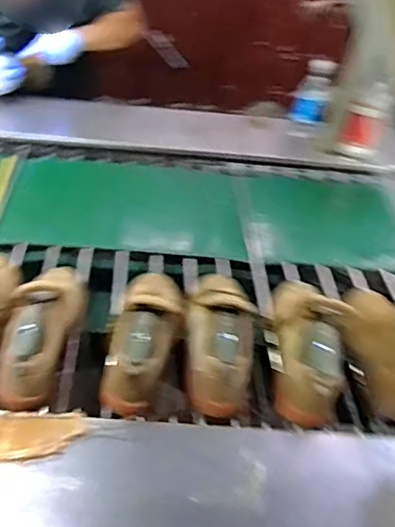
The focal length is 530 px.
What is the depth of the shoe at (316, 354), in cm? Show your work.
Edge pixels: (311, 285), (300, 426)
Actual span across the line of sight ≈ 23.2 cm
Span in pixels = √((311 - 300)² + (426 - 285)²) = 141 px
Distance from the camera = focal length · actual span / span in pixels = 530 · 23.2 / 141 = 87.2 cm
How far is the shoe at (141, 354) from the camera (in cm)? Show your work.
Edge pixels: (165, 275), (115, 415)
Actual span across the line of sight ≈ 24.8 cm
Span in pixels = √((165 - 115)² + (415 - 275)²) = 149 px
Distance from the camera = focal length · actual span / span in pixels = 530 · 24.8 / 149 = 88.2 cm
